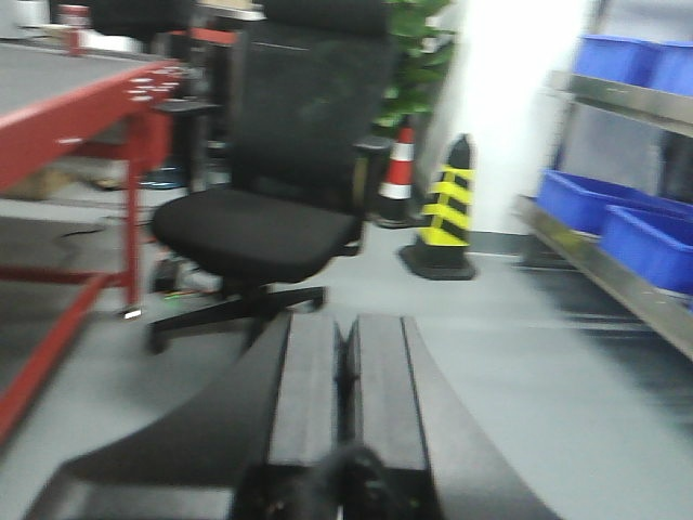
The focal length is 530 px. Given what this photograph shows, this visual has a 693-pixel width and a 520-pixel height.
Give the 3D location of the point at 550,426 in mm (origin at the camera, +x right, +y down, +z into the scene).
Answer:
(594, 525, 1484)

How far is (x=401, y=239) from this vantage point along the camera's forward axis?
2.63 meters

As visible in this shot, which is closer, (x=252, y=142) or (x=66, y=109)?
(x=66, y=109)

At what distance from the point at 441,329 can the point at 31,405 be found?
124.6 centimetres

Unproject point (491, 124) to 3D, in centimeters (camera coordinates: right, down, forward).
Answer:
(68.7, -49.1, 236.0)

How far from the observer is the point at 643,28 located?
2.15 m

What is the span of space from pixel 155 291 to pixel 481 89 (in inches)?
62.02

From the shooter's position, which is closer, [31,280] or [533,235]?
[31,280]

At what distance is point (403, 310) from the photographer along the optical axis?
6.476 ft

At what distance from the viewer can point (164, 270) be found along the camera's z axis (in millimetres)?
1894

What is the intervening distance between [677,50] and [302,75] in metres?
1.14

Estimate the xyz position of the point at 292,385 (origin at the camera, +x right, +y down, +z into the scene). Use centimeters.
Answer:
(-0.7, 2.6, 9.3)

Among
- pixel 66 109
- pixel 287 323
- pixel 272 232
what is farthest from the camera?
pixel 272 232

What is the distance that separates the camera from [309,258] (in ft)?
4.09

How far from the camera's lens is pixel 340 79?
1.61 meters

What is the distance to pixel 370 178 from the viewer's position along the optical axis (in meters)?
1.49

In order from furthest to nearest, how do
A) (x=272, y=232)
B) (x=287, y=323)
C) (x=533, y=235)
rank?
1. (x=533, y=235)
2. (x=272, y=232)
3. (x=287, y=323)

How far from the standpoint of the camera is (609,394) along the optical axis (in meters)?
1.66

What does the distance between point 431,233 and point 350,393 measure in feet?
7.25

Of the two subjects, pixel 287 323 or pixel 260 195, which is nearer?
pixel 287 323

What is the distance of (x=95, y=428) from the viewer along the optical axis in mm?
1246

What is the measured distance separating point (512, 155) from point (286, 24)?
1.25 m

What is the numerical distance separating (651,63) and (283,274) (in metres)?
1.42
